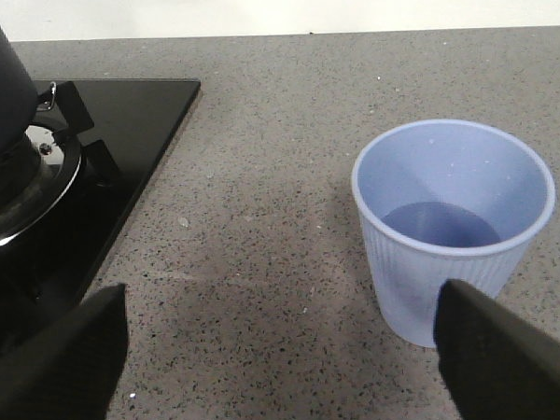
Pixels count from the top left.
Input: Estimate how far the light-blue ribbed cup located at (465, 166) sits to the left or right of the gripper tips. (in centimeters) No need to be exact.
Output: right: 9
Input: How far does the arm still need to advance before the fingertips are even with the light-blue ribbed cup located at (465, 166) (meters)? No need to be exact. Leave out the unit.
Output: 0.12
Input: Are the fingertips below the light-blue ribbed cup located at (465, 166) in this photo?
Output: yes
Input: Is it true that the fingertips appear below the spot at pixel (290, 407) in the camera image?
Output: no
